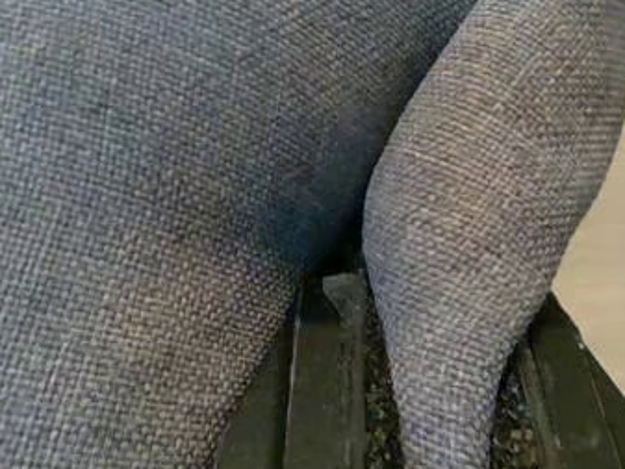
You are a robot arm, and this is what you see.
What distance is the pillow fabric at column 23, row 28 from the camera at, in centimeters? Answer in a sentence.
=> The z-distance from the camera to the pillow fabric at column 23, row 28 is 8.0 cm.
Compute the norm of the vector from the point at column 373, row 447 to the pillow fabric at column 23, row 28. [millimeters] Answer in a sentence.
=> distance from the point at column 373, row 447 to the pillow fabric at column 23, row 28 is roughly 56 mm
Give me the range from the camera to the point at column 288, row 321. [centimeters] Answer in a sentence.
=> From the viewpoint of this photo, the point at column 288, row 321 is 8.0 cm away.
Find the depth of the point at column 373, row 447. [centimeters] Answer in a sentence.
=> The point at column 373, row 447 lies at roughly 6.8 cm from the camera.
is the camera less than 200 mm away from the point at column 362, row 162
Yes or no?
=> yes
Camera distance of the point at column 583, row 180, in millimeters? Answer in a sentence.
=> Seen from the camera, the point at column 583, row 180 lies at a depth of 81 mm.
